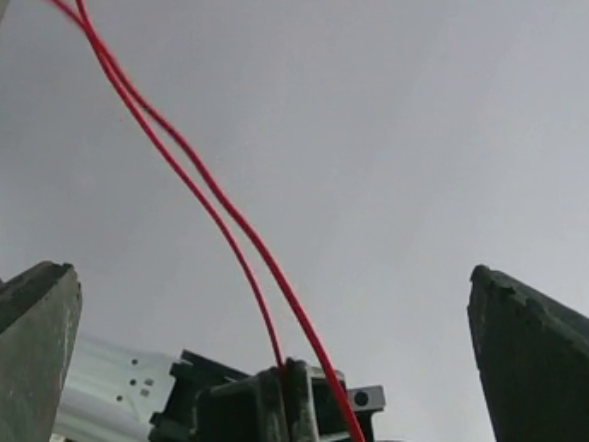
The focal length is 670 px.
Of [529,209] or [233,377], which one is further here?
[529,209]

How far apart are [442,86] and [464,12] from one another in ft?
0.328

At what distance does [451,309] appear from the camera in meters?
0.970

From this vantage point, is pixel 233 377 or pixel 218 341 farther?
pixel 218 341

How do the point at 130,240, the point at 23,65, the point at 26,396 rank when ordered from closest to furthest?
the point at 26,396 < the point at 23,65 < the point at 130,240

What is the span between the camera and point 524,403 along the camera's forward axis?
11.6 cm

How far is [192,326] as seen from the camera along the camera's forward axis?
0.952 m

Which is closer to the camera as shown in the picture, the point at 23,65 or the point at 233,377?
the point at 233,377

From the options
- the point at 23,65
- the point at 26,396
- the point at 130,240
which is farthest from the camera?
the point at 130,240

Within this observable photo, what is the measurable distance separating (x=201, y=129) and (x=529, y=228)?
0.477 metres

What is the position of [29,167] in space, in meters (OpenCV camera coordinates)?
(-0.351, -0.072, 0.882)

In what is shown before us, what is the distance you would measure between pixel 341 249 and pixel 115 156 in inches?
13.05

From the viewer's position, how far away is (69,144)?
878mm

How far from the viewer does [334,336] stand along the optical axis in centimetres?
97.1

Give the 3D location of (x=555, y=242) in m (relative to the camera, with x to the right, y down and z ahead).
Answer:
(0.369, 0.029, 0.956)

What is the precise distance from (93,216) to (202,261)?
16.0 cm

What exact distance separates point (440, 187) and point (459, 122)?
0.092 metres

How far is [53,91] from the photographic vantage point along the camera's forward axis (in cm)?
85.7

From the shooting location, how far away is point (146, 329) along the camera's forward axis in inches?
37.41

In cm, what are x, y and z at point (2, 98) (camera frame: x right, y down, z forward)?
(-37.8, -15.8, 85.3)

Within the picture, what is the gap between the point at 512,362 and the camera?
0.399 ft

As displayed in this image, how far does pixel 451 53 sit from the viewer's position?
884 millimetres

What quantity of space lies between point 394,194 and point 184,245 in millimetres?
297
